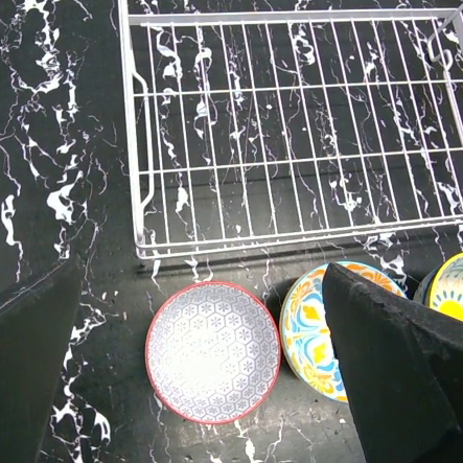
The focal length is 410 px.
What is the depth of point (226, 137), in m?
0.465
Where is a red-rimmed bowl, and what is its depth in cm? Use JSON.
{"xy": [213, 337], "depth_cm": 38.0}
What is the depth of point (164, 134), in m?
0.456
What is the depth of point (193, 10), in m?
0.504
